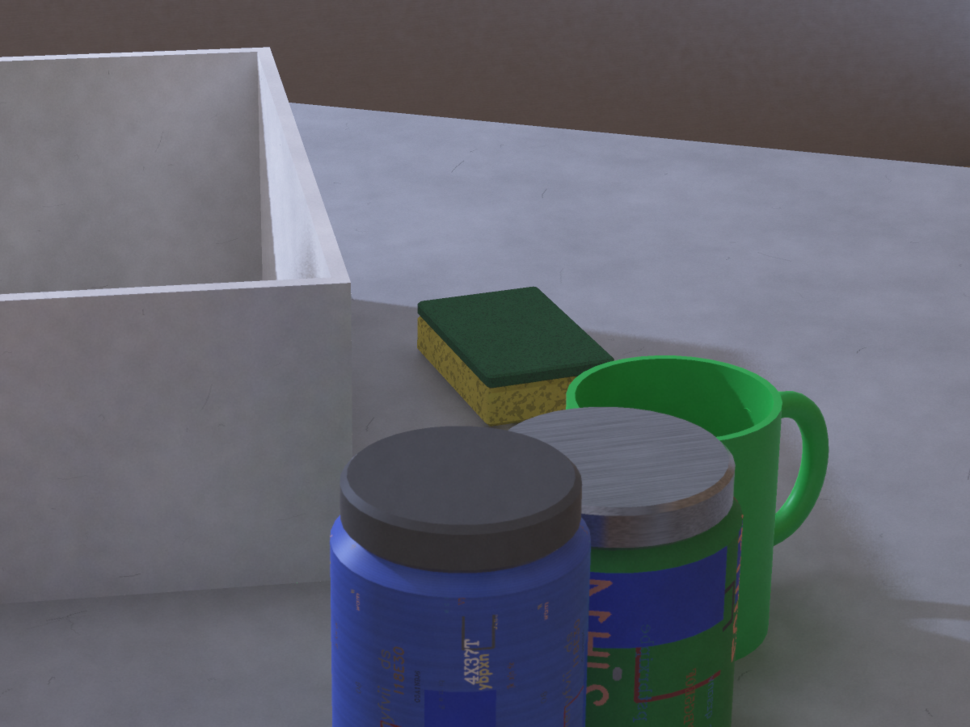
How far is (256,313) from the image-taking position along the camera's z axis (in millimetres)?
940

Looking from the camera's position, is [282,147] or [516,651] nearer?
[516,651]

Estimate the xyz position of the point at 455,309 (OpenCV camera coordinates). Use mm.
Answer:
(-13, -24, 1173)

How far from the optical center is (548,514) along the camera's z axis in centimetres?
72.9

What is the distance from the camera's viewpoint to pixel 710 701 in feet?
2.776

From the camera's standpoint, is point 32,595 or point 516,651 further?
point 32,595

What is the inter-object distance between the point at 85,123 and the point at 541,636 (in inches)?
21.34

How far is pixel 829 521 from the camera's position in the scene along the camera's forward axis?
1038mm

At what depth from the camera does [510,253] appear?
130.8cm

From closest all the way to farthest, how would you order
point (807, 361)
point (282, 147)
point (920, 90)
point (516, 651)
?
point (516, 651)
point (282, 147)
point (807, 361)
point (920, 90)

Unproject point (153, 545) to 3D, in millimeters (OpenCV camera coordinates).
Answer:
(-122, 67, 969)

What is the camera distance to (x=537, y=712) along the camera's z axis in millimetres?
747

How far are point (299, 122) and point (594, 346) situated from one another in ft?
1.354

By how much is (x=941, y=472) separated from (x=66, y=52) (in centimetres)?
289.1

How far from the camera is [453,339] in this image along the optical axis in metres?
1.142

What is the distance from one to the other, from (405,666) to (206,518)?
0.248 metres

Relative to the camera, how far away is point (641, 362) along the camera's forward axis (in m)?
0.959
